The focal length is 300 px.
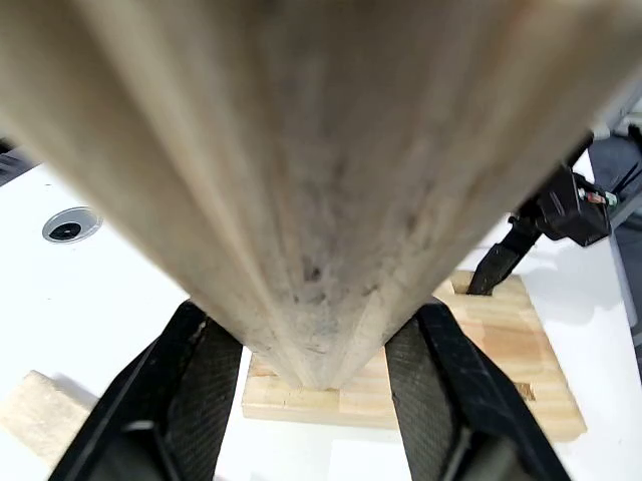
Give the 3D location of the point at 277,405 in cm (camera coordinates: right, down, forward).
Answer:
(-3.0, 9.9, 21.1)

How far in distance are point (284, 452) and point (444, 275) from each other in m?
0.20

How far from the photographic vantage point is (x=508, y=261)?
27.4cm

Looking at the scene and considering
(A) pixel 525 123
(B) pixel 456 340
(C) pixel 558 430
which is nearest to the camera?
(A) pixel 525 123

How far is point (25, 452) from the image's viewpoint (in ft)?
0.64

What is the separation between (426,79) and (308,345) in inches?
2.38

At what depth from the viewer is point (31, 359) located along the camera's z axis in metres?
0.23

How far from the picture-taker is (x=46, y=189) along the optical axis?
346mm

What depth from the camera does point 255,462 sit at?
20.5cm

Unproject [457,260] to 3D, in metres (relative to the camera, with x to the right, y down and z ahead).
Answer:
(0.027, 0.000, 0.059)

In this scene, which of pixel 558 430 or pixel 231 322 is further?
pixel 558 430

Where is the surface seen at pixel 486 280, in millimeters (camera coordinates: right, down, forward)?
(154, 17, 284)

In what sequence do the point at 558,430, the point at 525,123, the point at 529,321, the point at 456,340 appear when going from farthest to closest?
the point at 529,321, the point at 558,430, the point at 456,340, the point at 525,123

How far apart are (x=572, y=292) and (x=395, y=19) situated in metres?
0.39

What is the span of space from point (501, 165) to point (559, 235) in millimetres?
207

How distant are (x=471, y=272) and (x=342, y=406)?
0.618 feet

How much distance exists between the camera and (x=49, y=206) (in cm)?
33.0

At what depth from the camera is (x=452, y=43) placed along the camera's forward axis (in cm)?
3.4

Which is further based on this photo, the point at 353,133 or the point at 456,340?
the point at 456,340

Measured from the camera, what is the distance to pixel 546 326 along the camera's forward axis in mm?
293

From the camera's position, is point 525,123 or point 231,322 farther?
point 231,322

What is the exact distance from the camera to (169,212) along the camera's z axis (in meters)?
0.05

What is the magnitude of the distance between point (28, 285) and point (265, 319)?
0.32 m
